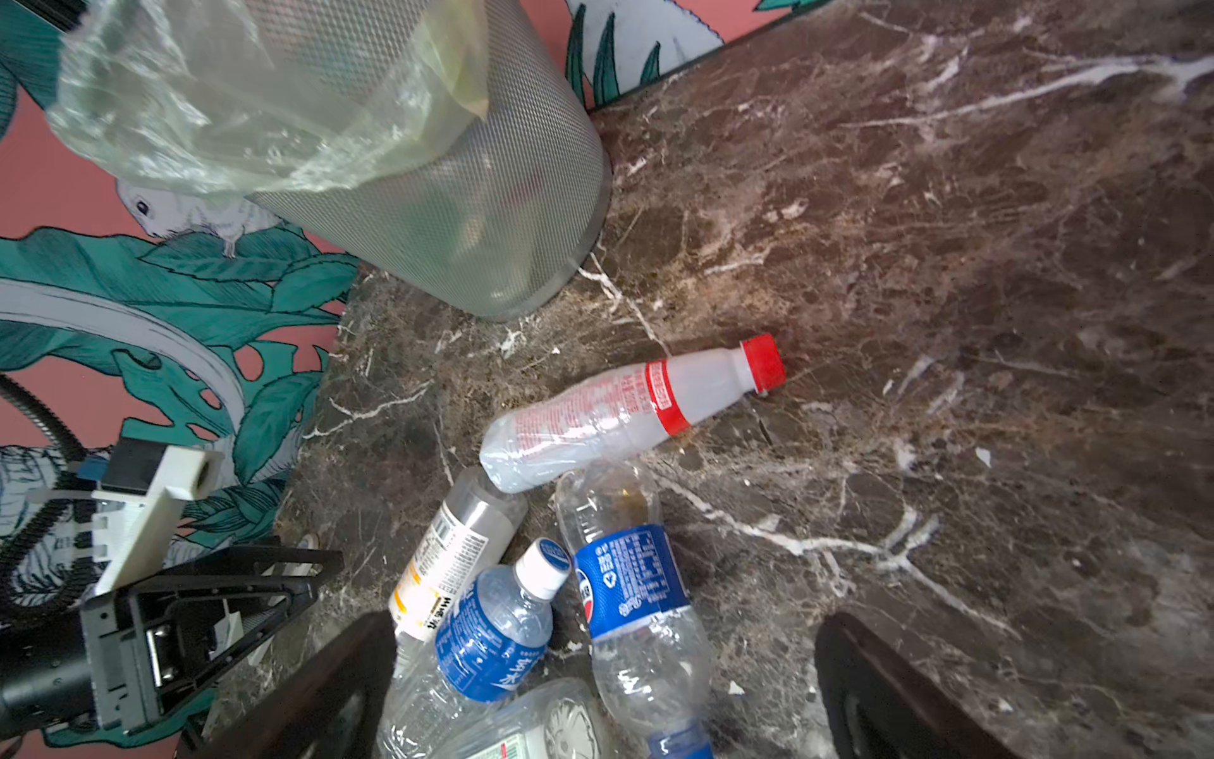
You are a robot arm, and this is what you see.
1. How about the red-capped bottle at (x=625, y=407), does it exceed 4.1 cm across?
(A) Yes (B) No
A
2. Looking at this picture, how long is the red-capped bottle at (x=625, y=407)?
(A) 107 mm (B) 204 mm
B
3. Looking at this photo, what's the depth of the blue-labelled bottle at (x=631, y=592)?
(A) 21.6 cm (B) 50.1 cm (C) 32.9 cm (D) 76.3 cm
A
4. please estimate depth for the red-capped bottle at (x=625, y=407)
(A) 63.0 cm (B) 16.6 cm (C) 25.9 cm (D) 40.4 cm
C
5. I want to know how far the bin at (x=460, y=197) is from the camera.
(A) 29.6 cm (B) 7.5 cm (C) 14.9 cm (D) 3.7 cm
A
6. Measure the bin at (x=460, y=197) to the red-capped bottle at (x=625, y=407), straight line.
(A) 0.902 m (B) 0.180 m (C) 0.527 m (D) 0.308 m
B
